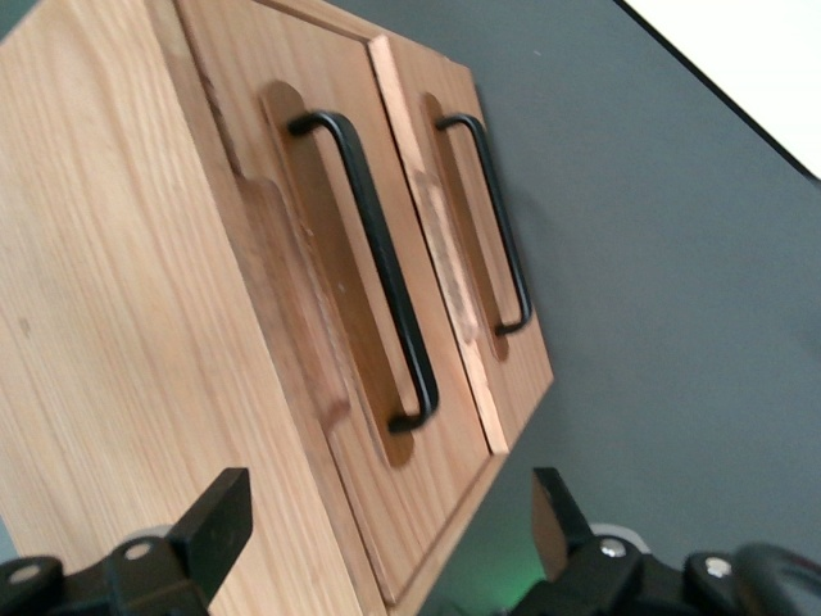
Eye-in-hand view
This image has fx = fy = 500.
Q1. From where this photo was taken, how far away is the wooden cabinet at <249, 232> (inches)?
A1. 8.3 in

